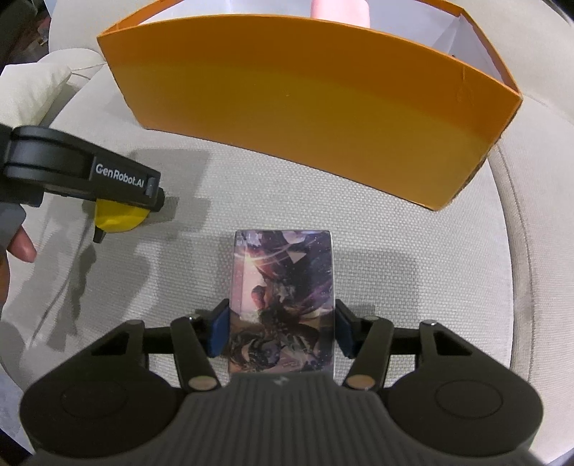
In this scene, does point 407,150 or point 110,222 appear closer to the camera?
point 407,150

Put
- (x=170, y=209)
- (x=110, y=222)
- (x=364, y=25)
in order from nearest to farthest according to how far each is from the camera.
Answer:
(x=364, y=25) → (x=110, y=222) → (x=170, y=209)

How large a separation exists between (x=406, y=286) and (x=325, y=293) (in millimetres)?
75

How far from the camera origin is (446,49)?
0.200 meters

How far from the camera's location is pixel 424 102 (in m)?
0.099

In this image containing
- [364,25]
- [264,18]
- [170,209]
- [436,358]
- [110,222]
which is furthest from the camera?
[170,209]

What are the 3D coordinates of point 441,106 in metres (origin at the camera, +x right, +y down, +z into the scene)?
(0.072, -0.061, 0.096)

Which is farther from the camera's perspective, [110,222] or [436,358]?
[110,222]

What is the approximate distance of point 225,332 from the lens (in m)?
0.112

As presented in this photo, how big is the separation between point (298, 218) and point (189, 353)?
0.132 m

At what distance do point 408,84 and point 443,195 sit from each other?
0.083 meters

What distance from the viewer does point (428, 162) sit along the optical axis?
0.430ft

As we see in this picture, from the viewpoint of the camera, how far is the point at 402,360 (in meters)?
0.130

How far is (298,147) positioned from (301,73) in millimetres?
61

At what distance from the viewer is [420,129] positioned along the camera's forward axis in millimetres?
113

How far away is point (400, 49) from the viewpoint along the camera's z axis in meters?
0.081

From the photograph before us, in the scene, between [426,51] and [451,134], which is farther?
[451,134]

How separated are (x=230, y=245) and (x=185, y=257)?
3.3cm

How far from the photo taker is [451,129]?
4.06 inches

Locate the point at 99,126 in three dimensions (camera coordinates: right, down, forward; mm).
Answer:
(-234, -144, 255)

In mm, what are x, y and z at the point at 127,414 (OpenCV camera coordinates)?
(-33, 37, 40)

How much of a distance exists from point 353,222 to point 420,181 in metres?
0.056

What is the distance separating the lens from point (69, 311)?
16.1 cm
